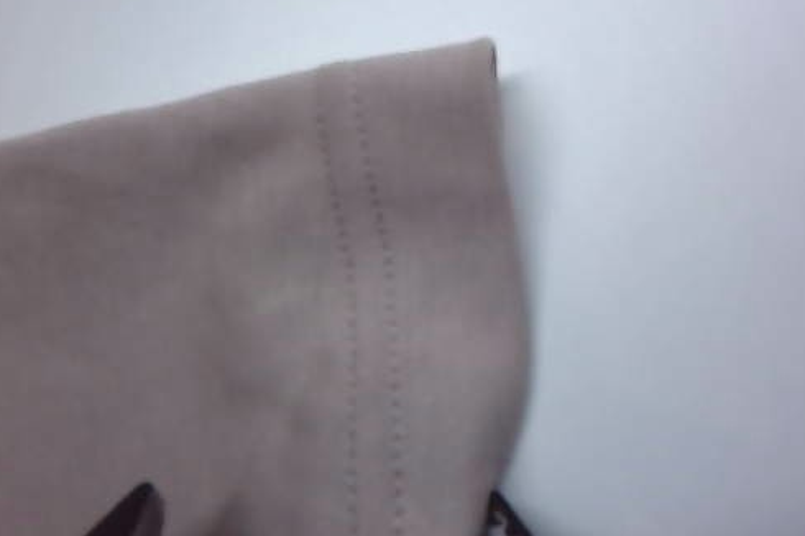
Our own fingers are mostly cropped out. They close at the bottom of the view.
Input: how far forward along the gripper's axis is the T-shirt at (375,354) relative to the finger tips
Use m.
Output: 0.016 metres
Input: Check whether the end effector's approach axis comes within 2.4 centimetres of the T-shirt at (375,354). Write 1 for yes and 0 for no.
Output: 1
